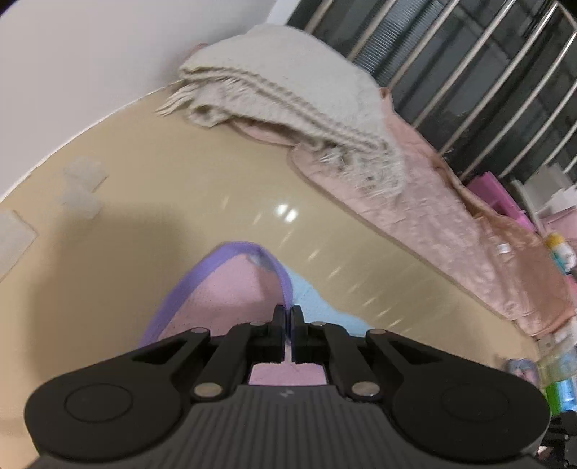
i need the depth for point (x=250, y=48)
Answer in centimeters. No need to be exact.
Approximately 27 centimeters
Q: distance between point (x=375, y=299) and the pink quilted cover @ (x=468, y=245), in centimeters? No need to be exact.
Approximately 36 centimeters
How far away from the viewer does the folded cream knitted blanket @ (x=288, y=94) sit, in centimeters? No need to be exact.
Approximately 28 centimeters
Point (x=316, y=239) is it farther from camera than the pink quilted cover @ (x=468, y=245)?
Nope
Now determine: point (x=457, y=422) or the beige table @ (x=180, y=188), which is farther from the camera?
The beige table @ (x=180, y=188)
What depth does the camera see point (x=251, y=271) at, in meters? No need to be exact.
Approximately 0.18 meters
